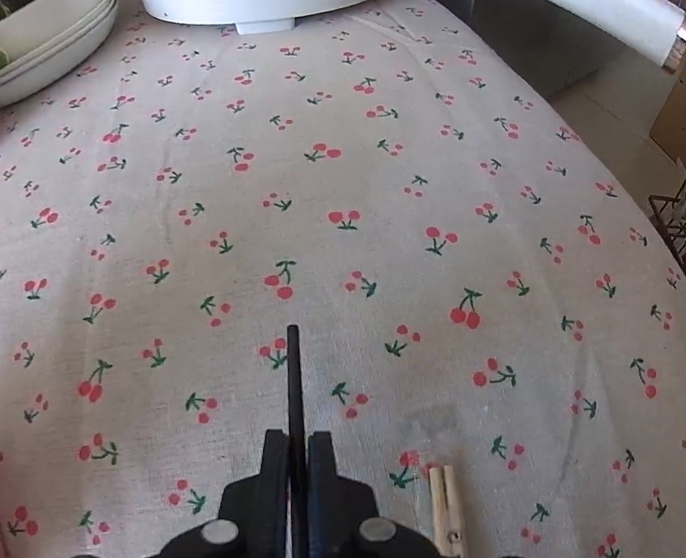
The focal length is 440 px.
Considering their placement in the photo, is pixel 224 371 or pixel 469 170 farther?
pixel 469 170

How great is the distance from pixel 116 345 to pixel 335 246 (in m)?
0.100

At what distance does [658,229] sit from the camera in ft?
1.127

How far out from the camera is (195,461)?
13.7 cm

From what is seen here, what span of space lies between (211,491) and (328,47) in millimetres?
275

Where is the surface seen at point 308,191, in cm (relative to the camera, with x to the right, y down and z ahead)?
(-1.6, -4.1, 20.4)

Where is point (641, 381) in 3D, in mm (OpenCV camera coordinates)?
(129, 38, 153)

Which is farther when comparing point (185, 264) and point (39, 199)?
point (39, 199)

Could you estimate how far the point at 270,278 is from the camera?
0.178m

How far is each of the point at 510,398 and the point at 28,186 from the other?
0.890 ft

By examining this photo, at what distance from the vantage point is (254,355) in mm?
160

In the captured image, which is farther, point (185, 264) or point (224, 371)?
point (185, 264)

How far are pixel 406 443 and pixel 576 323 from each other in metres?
0.090

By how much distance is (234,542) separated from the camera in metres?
0.065

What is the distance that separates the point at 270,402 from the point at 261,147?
13.3 centimetres

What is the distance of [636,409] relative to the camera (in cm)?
14.7

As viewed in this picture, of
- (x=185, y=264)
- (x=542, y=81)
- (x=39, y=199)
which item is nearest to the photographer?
(x=185, y=264)

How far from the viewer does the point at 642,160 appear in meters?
0.723

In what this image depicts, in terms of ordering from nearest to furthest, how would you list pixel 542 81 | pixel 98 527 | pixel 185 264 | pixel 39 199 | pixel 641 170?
pixel 98 527 < pixel 185 264 < pixel 39 199 < pixel 542 81 < pixel 641 170

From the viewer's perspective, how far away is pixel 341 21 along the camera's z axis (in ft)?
0.974

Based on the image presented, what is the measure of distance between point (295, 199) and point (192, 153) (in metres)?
0.066

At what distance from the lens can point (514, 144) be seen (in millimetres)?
228

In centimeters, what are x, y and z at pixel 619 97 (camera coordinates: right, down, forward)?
(66.0, -44.6, 83.8)
